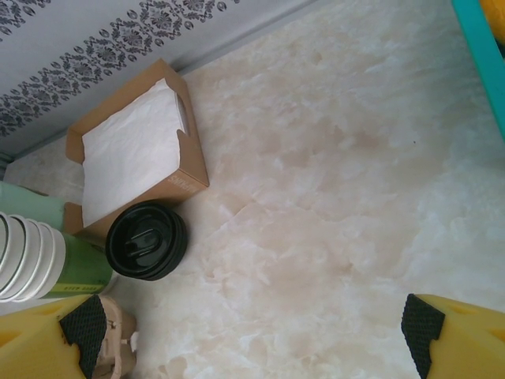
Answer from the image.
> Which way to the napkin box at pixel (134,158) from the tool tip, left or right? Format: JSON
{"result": "left"}
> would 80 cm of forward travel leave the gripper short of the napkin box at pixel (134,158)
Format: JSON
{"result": false}
